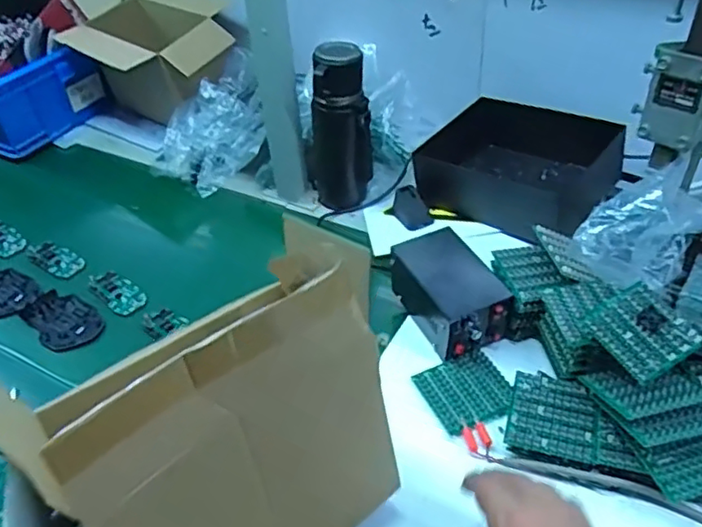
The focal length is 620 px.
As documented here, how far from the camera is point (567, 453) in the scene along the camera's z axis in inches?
22.24

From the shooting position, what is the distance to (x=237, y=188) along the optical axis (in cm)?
96.9

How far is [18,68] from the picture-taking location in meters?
1.066

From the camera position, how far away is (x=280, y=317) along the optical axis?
1.337 ft

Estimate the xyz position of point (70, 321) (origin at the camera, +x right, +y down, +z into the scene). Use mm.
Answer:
(-357, 73, 787)

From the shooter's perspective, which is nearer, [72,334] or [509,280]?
[509,280]

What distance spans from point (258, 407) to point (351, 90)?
0.527 metres

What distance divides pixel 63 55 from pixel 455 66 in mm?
700

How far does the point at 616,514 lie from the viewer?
55.0cm

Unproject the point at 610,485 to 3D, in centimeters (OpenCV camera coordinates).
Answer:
(23.4, 20.0, 55.8)

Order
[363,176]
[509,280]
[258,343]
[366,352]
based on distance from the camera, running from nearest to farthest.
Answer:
[258,343] → [366,352] → [509,280] → [363,176]

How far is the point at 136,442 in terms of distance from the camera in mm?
358

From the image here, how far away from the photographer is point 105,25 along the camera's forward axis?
118.7 centimetres

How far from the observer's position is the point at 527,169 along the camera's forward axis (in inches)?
37.44

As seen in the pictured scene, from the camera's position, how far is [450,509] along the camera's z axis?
0.545 meters

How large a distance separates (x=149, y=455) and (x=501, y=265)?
465mm

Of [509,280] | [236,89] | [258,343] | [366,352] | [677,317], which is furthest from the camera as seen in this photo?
[236,89]

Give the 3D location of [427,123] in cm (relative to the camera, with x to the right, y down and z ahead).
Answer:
(13.1, -23.9, 105.8)

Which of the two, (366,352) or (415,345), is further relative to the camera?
(415,345)

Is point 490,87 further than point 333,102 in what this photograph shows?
Yes

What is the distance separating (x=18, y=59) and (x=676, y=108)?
103.5 centimetres

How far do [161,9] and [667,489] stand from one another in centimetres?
121.4

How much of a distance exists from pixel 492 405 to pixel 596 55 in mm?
554
